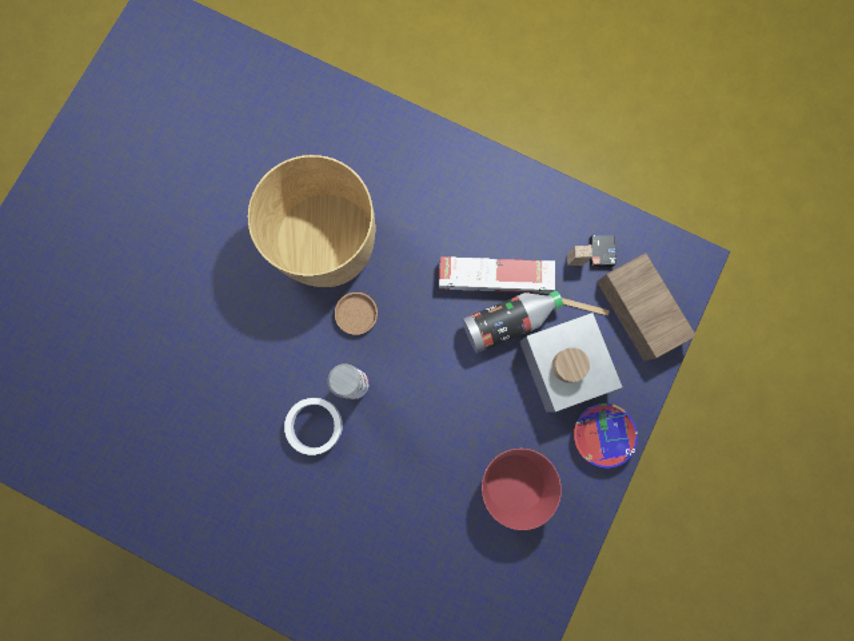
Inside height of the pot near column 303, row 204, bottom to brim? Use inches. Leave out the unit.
6
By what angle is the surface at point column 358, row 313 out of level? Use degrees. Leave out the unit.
0
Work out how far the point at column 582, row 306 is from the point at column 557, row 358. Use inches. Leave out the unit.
7
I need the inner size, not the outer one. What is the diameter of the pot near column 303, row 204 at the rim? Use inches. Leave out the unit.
8
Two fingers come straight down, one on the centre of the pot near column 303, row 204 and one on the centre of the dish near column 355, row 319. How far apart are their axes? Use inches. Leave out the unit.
6
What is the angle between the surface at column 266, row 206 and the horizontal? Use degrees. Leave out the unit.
87
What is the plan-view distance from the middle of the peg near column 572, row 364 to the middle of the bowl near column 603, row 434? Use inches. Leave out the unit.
5
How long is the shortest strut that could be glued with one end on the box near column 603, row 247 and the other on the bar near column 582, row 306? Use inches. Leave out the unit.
3
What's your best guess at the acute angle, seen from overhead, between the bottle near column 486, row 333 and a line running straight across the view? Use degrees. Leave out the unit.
23
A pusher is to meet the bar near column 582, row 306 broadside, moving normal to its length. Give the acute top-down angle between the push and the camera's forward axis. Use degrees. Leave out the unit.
15
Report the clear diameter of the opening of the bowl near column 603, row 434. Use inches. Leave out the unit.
4
